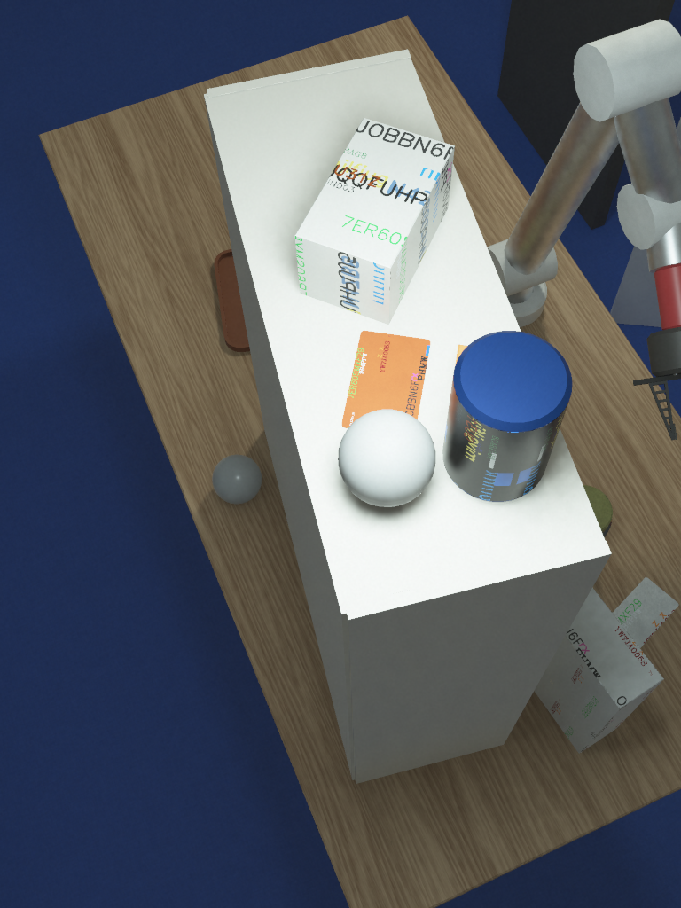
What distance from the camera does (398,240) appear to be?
0.741 m

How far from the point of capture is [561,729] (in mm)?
1258

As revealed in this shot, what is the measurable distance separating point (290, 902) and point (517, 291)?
129.2 cm

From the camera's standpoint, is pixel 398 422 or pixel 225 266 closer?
pixel 398 422

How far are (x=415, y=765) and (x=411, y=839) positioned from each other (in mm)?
82

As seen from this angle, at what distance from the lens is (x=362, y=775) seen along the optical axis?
1.196m

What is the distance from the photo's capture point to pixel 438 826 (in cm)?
121.1

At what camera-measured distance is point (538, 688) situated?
1259 millimetres

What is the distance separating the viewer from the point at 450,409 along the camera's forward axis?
0.669 m

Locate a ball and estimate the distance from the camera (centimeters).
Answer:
[237, 479], 135.5 centimeters

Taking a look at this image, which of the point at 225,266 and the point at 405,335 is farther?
the point at 225,266

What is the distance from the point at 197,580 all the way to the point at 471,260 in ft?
5.370

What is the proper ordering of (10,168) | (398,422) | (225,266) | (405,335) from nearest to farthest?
(398,422) < (405,335) < (225,266) < (10,168)

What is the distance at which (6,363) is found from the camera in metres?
2.617

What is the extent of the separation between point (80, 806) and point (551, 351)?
1794mm

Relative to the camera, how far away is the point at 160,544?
7.810ft

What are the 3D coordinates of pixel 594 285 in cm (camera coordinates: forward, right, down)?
(269.0, 66.2, -44.0)

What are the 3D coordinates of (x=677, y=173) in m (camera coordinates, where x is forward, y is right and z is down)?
(1.108, 0.362, -0.301)
